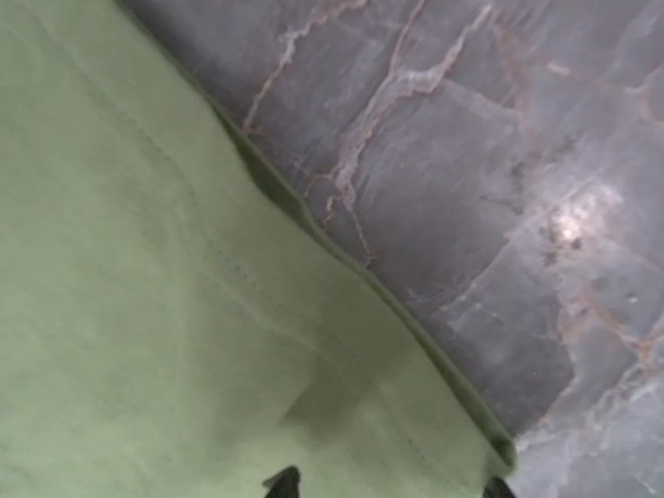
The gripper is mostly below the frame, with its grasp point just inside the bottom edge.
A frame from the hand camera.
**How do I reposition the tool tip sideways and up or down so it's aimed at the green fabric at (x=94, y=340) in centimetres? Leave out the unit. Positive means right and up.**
[-7.1, 2.5]

